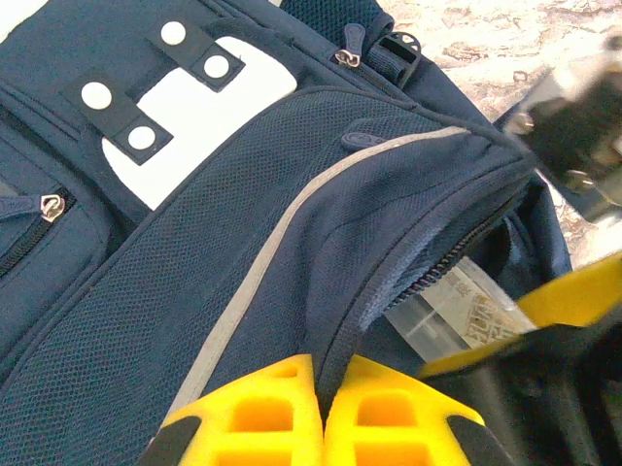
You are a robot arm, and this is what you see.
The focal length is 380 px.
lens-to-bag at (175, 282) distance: 17.1 centimeters
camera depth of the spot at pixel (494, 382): 10.0 centimeters
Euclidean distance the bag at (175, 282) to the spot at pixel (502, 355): 13.3 centimeters
